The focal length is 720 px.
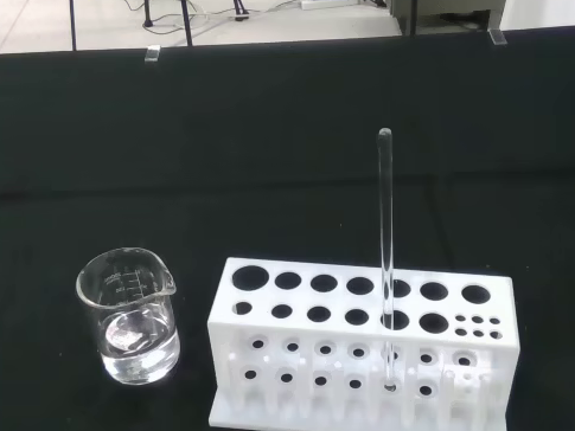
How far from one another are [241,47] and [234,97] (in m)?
0.13

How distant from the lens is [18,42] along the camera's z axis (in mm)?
2759

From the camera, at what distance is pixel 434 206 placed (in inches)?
30.06

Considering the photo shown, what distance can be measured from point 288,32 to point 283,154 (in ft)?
6.74

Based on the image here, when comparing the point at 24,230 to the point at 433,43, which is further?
the point at 433,43

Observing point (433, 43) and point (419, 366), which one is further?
point (433, 43)

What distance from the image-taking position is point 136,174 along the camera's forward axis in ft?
2.73

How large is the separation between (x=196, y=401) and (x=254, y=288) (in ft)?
0.34

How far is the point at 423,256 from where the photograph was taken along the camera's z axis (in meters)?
0.71

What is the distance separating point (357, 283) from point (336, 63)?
0.50 metres

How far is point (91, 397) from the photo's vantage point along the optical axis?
605 millimetres

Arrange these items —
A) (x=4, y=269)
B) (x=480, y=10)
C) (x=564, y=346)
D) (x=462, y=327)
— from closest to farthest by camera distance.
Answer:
(x=462, y=327)
(x=564, y=346)
(x=4, y=269)
(x=480, y=10)

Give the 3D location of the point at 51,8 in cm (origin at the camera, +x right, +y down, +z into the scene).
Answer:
(-94.7, -83.4, 296.3)

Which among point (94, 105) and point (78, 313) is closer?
point (78, 313)

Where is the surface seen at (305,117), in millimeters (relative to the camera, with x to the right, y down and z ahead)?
(22, -123, 905)

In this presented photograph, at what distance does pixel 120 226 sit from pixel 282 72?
1.148 feet

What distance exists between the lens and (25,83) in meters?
1.00

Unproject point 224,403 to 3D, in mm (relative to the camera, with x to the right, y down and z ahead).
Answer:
(-50, 151, 584)

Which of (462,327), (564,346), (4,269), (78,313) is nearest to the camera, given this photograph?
(462,327)

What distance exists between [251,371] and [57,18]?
2637mm

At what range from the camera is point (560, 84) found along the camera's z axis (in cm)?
93.4

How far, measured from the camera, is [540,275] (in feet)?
2.23

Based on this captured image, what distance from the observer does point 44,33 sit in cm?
280.0
